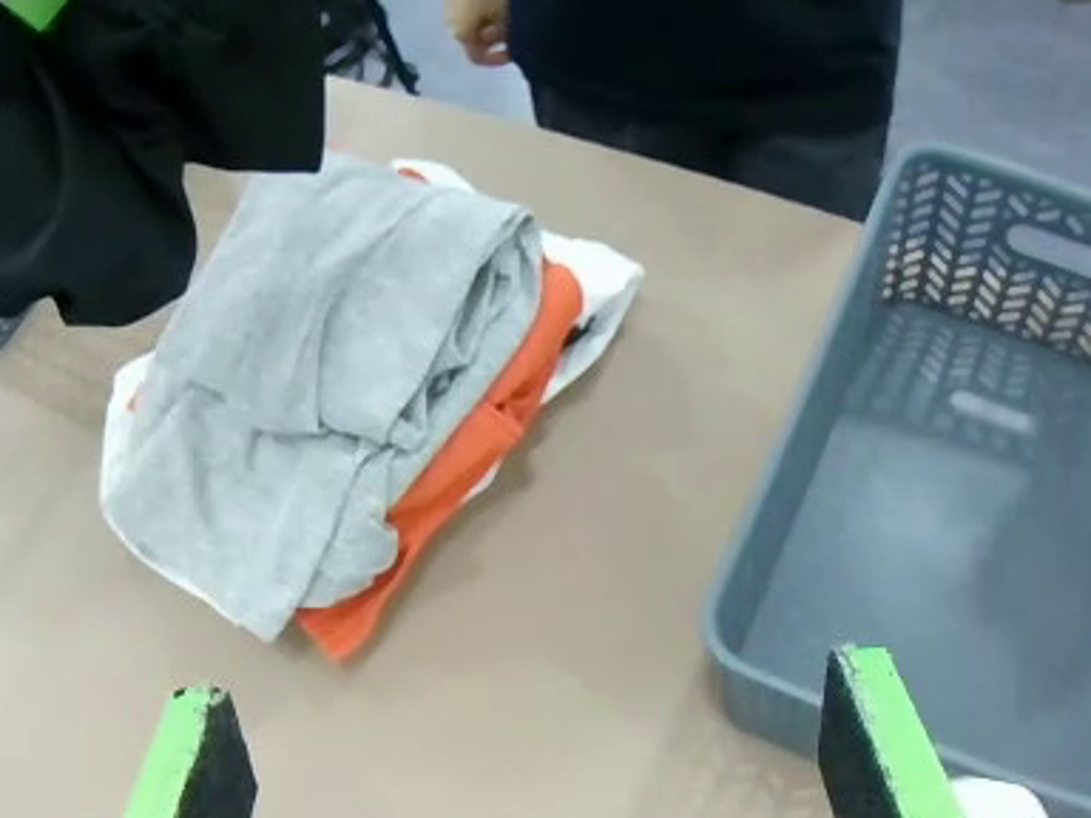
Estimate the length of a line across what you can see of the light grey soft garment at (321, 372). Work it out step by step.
Real size: about 23.8 cm
Opposite edges: (197, 586), (429, 189)
Apparent size = sqrt((429 - 197)^2 + (586 - 189)^2) = 460 px
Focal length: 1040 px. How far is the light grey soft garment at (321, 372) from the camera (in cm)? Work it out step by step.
Depth = focal length * real size / apparent size = 1040 * 23.8 / 460 = 53.8 cm
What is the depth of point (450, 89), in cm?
202.2
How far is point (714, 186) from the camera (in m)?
0.68
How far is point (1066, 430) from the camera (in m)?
0.56
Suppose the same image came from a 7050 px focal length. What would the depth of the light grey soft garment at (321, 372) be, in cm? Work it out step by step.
Depth = focal length * real size / apparent size = 7050 * 23.8 / 460 = 364.8 cm
